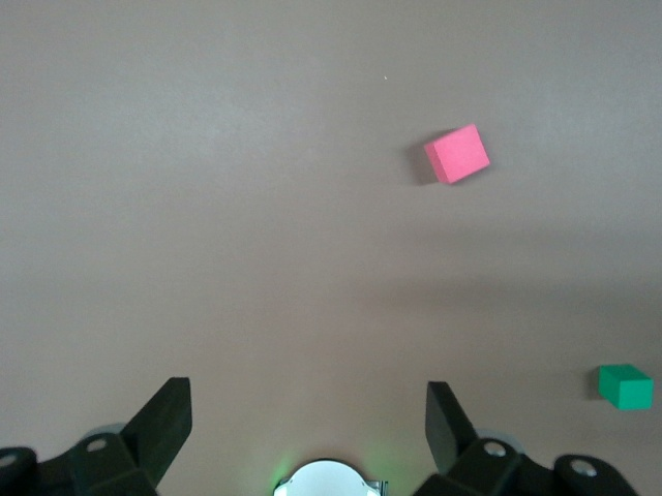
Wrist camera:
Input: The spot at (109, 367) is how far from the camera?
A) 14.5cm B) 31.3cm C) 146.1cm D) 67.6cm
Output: D) 67.6cm
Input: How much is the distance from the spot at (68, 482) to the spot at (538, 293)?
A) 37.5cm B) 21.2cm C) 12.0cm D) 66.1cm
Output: D) 66.1cm
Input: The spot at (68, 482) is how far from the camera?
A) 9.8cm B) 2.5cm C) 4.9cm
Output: A) 9.8cm
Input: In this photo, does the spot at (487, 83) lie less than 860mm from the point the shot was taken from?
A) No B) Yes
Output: B) Yes
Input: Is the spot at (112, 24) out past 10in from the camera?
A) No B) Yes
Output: B) Yes
